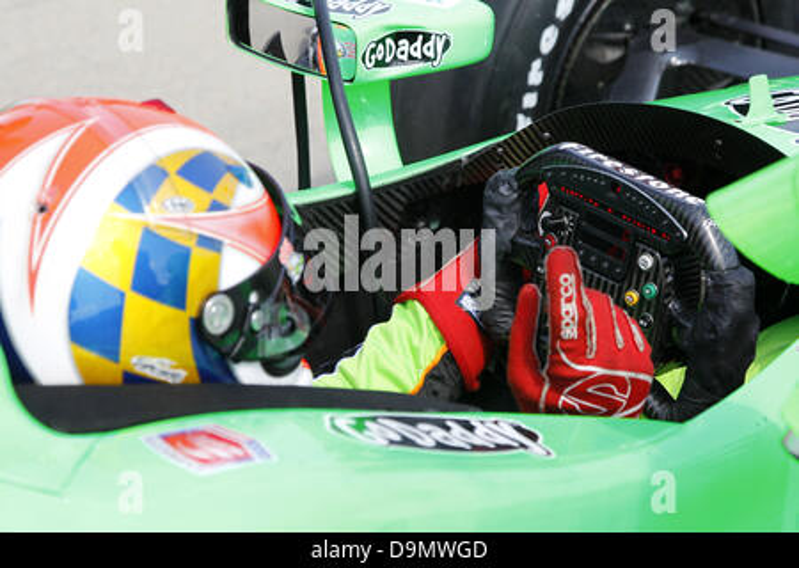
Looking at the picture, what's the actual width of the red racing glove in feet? About 0.4 ft.
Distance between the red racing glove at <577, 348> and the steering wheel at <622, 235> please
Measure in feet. About 0.6 ft.
